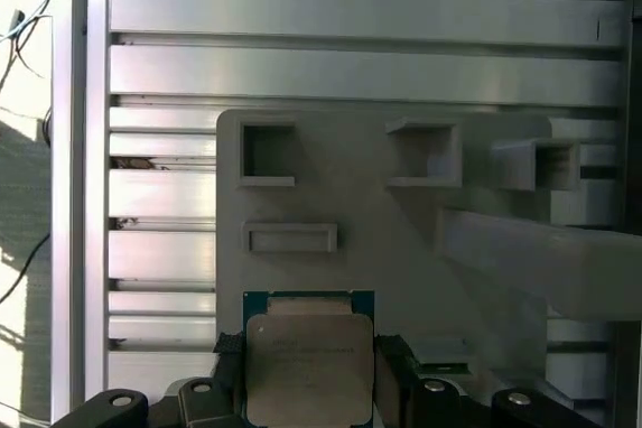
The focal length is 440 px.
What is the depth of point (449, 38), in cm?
28.7
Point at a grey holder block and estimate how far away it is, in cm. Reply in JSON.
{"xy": [259, 238], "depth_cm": 27.2}
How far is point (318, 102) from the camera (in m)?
0.286
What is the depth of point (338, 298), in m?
0.155
